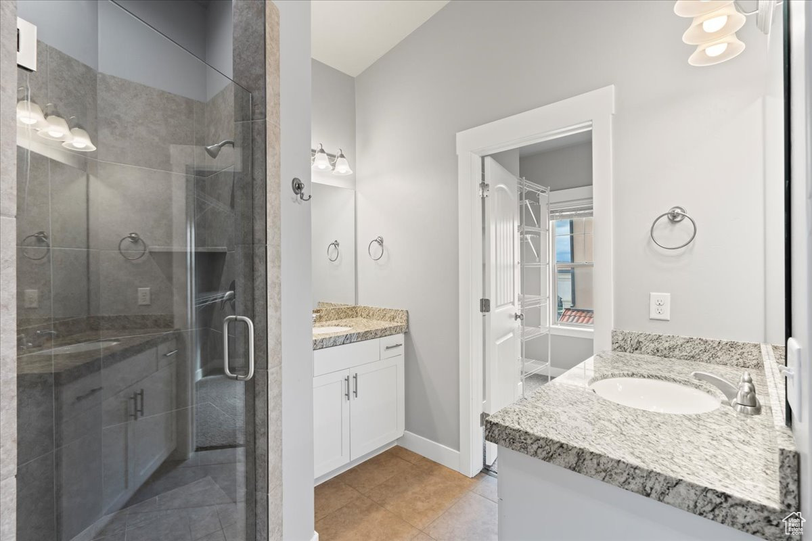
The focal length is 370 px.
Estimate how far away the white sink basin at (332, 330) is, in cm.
251.0
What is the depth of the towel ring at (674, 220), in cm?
158.4
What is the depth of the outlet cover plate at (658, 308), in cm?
162.5
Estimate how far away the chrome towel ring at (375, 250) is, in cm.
290.8
